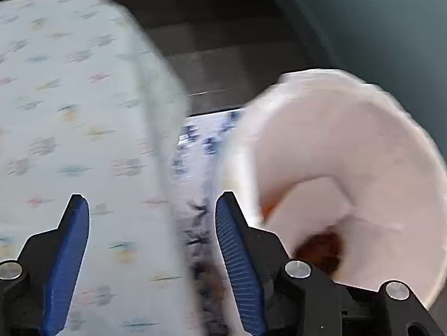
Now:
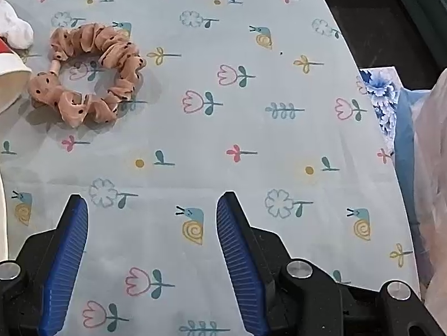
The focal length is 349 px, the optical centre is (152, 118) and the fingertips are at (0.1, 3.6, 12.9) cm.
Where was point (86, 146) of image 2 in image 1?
out of view
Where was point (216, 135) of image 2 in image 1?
[24, 188]
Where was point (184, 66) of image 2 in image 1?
[12, 140]
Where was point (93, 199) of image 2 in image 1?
out of view
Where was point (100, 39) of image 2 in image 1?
out of view
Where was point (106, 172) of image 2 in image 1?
out of view
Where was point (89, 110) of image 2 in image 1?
out of view
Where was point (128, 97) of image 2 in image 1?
out of view
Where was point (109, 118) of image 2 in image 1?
out of view
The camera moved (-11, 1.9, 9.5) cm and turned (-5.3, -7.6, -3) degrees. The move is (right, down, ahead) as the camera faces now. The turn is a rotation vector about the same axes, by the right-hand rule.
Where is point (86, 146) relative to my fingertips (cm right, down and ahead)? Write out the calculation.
Same point in image 1: out of view, so can't triangulate
Depth ≈ 20.4 cm
Right of the camera = (x - centre x) × depth / focal length = (86 - 152) × 20.4 / 349 = -3.9 cm
Down from the camera = (y - centre y) × depth / focal length = (146 - 118) × 20.4 / 349 = 1.6 cm
From the fingertips = (right, down, depth) - fingertips = (-3.9, 1.6, 20.4) - (0.1, 3.6, 12.9) = (-4.0, -2.0, 7.5) cm
Would the fingertips close on that exact spot? no
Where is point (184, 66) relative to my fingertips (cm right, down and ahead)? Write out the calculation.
Same point in image 1: (12, 140)
Lens distortion: too large to triangulate
Depth ≈ 22.4 cm
Right of the camera = (x - centre x) × depth / focal length = (184 - 152) × 22.4 / 349 = 2.1 cm
Down from the camera = (y - centre y) × depth / focal length = (66 - 118) × 22.4 / 349 = -3.3 cm
From the fingertips = (right, down, depth) - fingertips = (2.1, -3.3, 22.4) - (0.1, 3.6, 12.9) = (2.0, -6.9, 9.5) cm
Would the fingertips close on that exact spot? no
